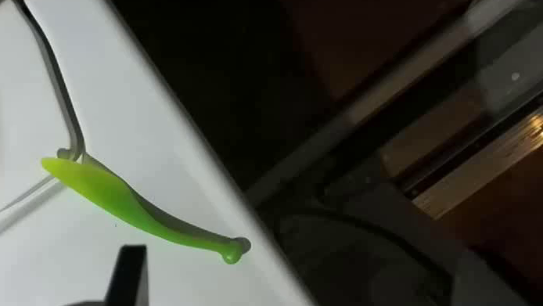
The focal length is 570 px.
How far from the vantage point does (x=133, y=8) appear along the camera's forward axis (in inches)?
52.10

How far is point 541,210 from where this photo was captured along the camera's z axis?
1.689m

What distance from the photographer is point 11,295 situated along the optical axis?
43.2 cm

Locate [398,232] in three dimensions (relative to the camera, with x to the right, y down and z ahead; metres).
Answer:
(0.287, 0.183, 1.354)

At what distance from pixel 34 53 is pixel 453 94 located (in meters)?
1.287

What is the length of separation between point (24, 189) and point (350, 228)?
109.6cm

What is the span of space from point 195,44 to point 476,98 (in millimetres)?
721

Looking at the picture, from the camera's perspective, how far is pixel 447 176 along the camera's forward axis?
5.116 feet

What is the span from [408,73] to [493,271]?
1454 mm

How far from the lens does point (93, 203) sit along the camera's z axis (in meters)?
0.424

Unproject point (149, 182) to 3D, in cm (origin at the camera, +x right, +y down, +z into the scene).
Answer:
(-9.6, 2.3, 43.9)

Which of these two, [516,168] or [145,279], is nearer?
[145,279]

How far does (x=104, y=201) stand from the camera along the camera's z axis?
0.425m

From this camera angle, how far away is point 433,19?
1.565m

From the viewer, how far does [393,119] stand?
155.0 cm

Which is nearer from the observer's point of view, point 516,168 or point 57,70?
point 57,70

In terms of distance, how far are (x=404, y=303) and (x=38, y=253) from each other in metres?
0.861

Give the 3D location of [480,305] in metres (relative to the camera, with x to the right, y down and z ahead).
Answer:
(0.053, 0.039, 0.151)

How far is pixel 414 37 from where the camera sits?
1.567 metres

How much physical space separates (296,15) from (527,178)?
0.762 m

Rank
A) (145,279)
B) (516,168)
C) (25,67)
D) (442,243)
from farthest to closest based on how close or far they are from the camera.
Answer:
(516,168) → (442,243) → (25,67) → (145,279)

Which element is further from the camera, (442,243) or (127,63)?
(442,243)

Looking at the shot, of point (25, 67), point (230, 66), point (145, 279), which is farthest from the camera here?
point (230, 66)
